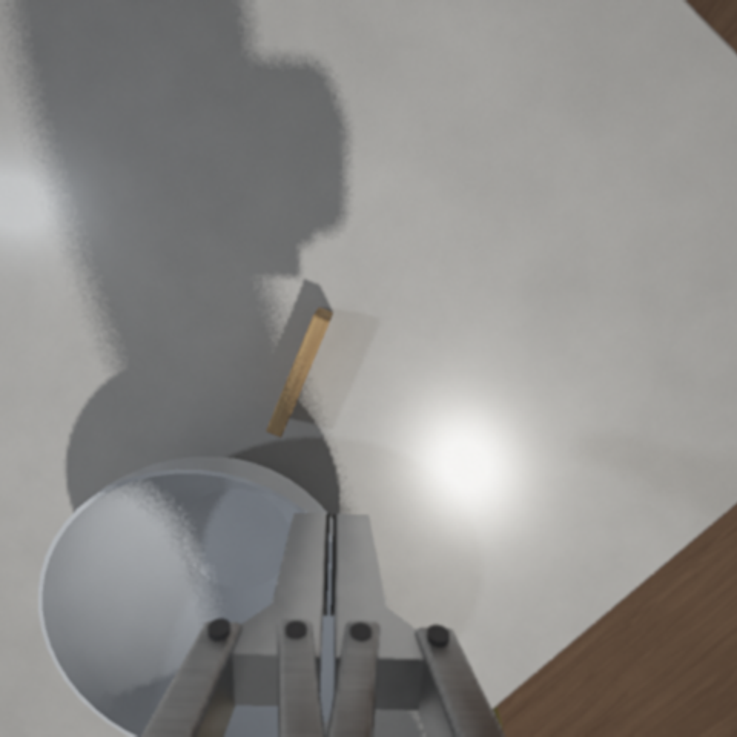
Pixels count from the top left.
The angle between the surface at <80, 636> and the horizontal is 77°.
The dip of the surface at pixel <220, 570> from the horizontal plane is 0°.
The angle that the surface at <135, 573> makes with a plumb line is 40°.
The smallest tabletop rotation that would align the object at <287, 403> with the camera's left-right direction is 66°.
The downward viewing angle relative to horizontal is 76°.
